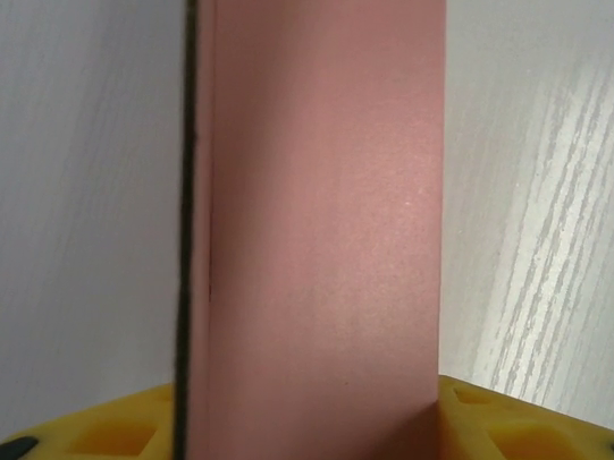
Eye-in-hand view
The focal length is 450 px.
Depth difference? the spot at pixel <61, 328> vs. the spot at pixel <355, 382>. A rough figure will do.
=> 4 in
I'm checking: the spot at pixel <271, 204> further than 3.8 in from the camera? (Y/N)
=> N
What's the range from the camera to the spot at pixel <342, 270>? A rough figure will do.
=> 3 in
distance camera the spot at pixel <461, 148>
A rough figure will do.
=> 7 in
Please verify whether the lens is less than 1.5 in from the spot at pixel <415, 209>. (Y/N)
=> N
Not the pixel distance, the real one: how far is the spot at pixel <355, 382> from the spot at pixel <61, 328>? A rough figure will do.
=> 6 in
